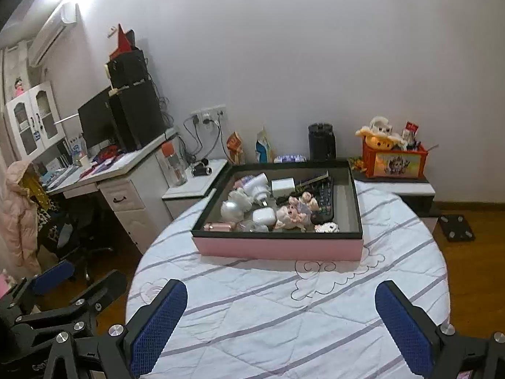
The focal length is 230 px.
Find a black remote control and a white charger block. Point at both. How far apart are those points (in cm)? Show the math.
Black remote control: pixel (323, 190), depth ~ 46.6 cm
White charger block: pixel (280, 186), depth ~ 48.7 cm
Offset across the image ~ 9.0 cm
Depth offset = 48.7 - 46.6 = 2.1 cm
Straight-line distance = sqrt(offset across the image**2 + depth offset**2) = sqrt(9.0**2 + 2.1**2) = 9.2 cm
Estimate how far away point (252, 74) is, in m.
1.04
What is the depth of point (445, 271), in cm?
29.1
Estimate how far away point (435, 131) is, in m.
1.05
